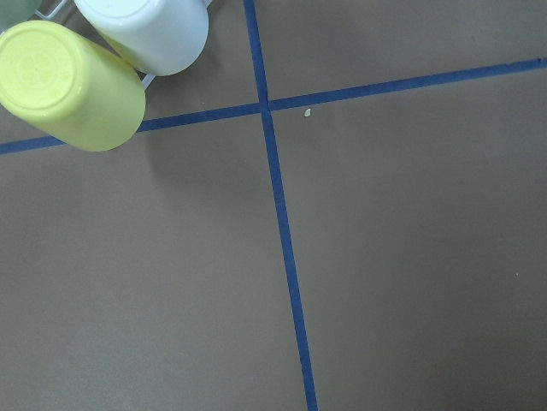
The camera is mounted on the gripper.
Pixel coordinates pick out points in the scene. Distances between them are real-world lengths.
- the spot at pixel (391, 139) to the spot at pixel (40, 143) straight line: 336 millimeters
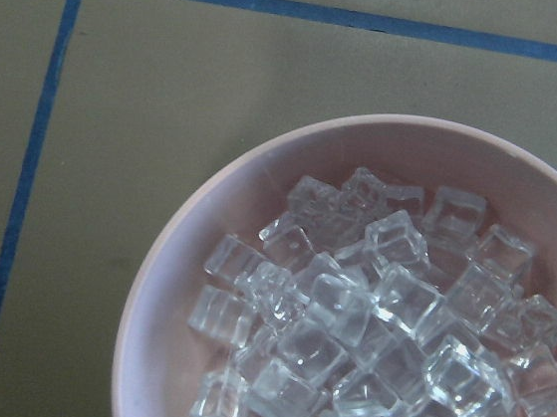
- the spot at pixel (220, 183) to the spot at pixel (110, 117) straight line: 144 millimeters
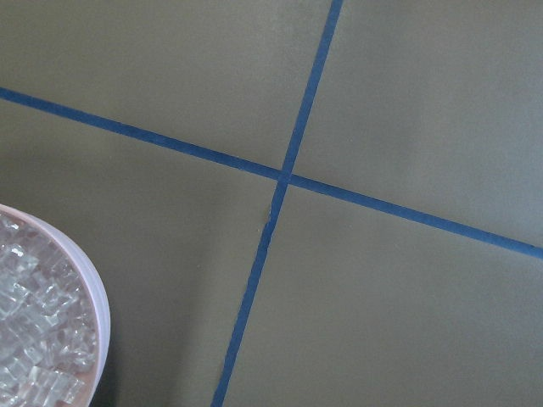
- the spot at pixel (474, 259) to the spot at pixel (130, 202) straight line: 330 millimeters
